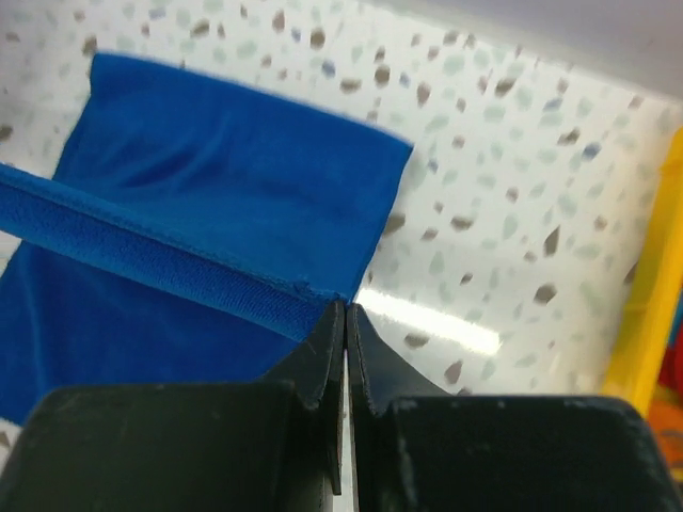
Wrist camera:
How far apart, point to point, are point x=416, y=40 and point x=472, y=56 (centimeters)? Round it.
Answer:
5cm.
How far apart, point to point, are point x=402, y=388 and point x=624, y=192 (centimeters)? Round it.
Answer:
38cm.
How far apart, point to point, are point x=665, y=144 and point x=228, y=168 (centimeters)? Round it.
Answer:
39cm.
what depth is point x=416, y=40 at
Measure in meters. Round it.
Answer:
0.39m.
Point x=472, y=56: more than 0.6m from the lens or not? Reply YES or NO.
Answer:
NO.
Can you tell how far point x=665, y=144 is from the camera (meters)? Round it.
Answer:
0.37m.
